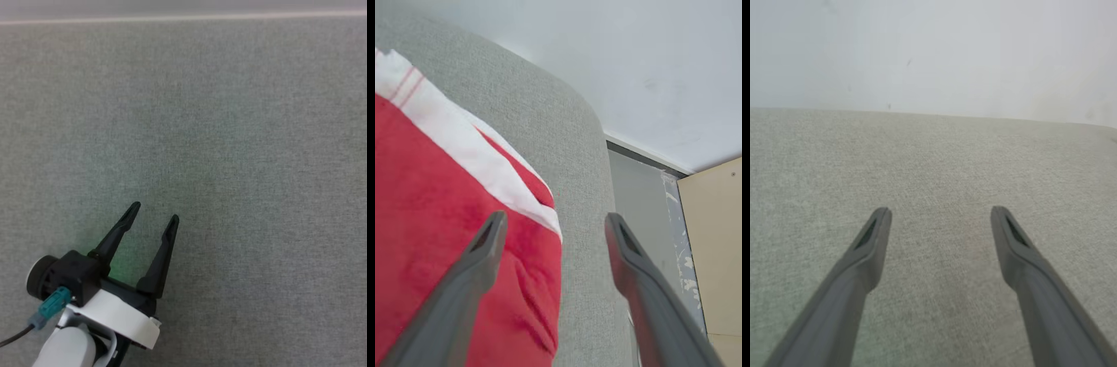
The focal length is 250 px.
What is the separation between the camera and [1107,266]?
6.28 inches

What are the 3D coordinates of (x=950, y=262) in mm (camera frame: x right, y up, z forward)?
(8, -41, 131)

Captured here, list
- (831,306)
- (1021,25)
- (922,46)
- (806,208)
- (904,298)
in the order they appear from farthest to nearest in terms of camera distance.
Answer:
(1021,25) > (922,46) > (806,208) > (904,298) > (831,306)

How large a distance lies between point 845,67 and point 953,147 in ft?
1.175

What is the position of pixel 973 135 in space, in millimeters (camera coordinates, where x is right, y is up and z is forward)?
(45, 55, 289)

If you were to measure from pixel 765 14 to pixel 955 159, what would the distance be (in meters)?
0.407

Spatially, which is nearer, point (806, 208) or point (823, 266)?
point (823, 266)

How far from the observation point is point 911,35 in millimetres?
492

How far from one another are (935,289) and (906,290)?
14 mm

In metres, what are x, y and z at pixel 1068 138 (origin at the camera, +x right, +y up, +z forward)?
(0.199, 0.066, 0.370)

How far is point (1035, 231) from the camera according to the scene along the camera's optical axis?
16.8cm

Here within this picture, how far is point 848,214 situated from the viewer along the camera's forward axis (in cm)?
14.1

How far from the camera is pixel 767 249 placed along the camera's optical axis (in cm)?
11.4

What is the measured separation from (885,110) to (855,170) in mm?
431

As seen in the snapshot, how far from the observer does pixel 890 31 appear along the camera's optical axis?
0.473 meters

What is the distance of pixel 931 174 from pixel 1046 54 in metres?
0.648

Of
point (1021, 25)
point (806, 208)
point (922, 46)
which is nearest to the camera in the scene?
point (806, 208)

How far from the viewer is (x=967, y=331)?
107 mm

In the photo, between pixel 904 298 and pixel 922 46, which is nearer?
pixel 904 298

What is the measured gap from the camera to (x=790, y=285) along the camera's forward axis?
4.07 inches

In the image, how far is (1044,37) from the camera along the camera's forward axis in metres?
0.620

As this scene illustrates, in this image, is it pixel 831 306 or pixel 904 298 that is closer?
pixel 831 306

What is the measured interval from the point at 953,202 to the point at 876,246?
0.306ft
